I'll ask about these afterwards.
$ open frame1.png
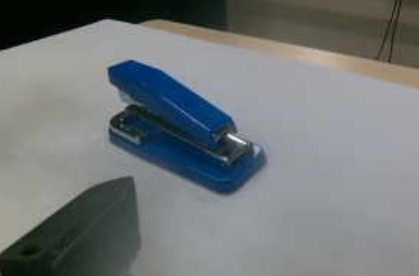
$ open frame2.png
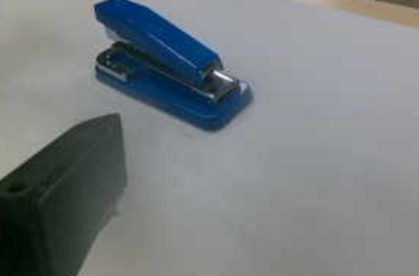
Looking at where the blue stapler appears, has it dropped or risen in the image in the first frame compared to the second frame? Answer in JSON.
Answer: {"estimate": "dropped"}
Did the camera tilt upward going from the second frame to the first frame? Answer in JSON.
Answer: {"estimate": "yes"}
